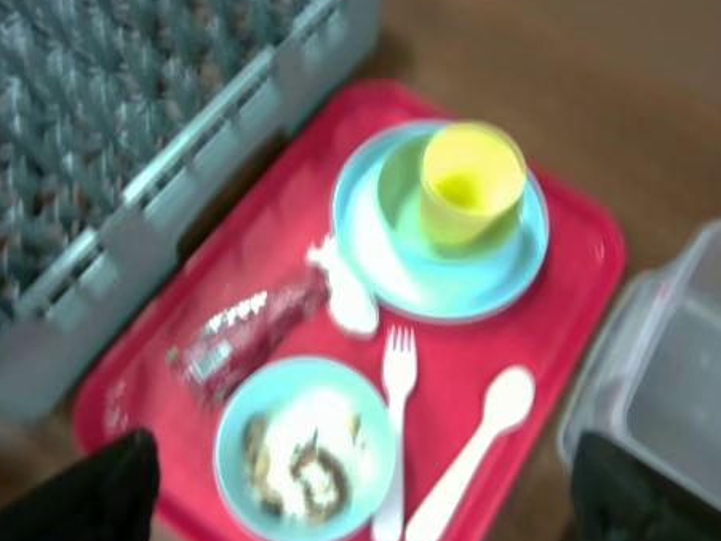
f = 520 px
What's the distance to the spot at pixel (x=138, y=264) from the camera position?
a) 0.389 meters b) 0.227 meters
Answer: a
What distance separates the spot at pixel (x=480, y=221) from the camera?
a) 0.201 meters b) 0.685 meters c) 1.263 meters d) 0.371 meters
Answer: d
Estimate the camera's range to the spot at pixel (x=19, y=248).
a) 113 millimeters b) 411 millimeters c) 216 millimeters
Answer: b
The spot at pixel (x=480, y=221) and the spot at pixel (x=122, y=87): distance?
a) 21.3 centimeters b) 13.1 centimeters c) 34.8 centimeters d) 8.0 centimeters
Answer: c
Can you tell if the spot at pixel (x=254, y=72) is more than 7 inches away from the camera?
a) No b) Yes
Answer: b
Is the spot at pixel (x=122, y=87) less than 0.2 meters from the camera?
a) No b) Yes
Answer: a
